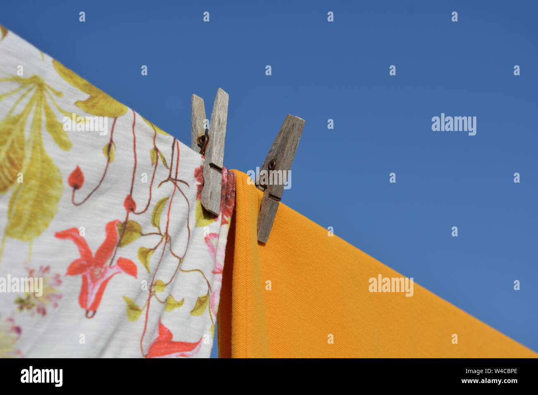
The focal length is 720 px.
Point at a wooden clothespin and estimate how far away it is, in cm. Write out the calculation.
Position in the image: (276, 172)
Opposite edges: (258, 241), (292, 116)
Apparent size = √((292 - 258)² + (241 - 116)²) = 130 px
True size ≈ 7.2 cm
Distance = focal length · true size / apparent size = 720 · 7.2 / 130 = 39.9 cm
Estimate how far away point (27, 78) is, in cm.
28.8
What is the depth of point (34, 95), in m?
0.29
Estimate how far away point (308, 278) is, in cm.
42.5
